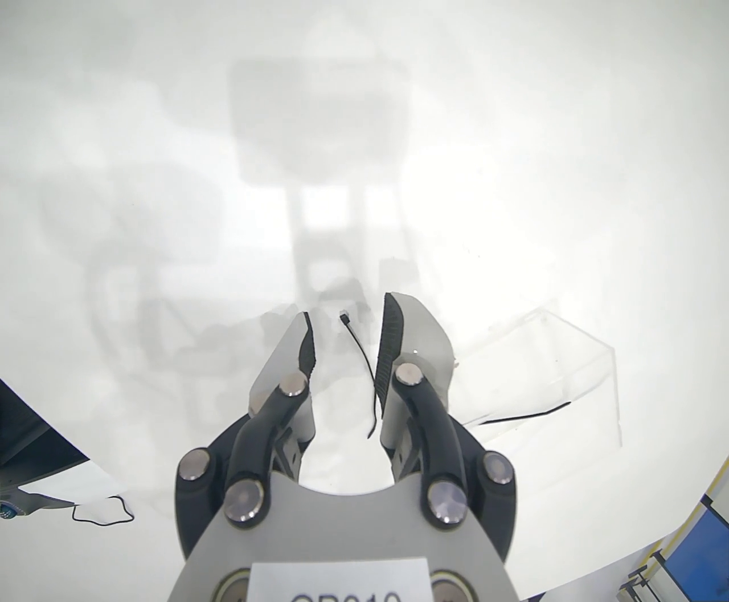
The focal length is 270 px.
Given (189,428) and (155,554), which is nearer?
(189,428)

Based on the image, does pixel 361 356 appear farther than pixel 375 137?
Yes

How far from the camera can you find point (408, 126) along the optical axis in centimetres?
11.0

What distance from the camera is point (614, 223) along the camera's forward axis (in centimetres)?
14.1

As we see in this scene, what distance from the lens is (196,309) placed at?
136 millimetres

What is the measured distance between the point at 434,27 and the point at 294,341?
0.437 ft

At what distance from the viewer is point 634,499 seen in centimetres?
29.3

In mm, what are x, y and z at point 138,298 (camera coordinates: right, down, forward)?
(-100, -4, 130)

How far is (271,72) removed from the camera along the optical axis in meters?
0.096

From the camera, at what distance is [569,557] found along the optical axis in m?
0.342

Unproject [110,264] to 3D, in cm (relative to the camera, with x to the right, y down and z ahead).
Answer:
(-10.7, -1.9, 12.1)

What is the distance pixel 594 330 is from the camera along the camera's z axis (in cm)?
17.3

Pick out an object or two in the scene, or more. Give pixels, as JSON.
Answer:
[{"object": "clear box", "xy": [570, 363]}]

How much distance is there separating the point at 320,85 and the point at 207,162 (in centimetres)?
5.4

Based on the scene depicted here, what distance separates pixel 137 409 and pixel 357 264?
5.92 inches

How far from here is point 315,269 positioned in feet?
0.439

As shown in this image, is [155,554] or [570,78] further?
[155,554]

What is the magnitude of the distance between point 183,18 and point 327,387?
0.177m
